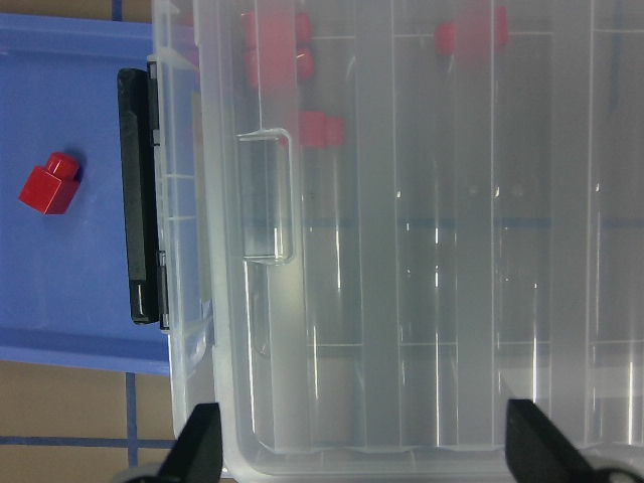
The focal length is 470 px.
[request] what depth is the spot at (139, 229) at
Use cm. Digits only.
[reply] 32.5
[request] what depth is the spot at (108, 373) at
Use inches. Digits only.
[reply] 19.3
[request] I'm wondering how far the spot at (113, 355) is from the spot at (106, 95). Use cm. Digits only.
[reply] 26.1
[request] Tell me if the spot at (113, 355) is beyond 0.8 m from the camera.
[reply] no
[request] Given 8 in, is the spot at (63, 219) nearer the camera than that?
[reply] no
